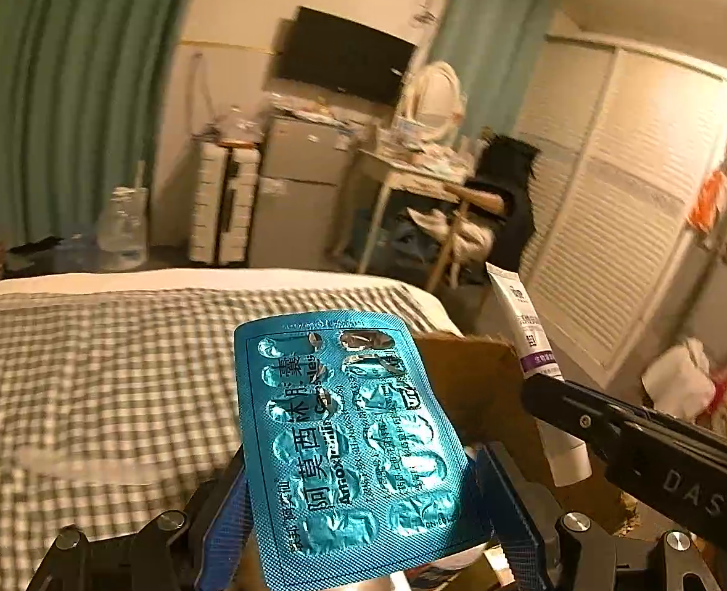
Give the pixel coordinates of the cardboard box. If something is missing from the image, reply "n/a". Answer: (468, 384)
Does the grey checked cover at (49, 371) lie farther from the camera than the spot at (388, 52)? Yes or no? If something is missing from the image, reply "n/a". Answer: No.
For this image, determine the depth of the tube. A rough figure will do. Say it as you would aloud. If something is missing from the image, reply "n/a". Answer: Six inches.
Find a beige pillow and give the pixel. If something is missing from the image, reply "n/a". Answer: n/a
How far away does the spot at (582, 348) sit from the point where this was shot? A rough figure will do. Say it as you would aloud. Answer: Eighty inches.
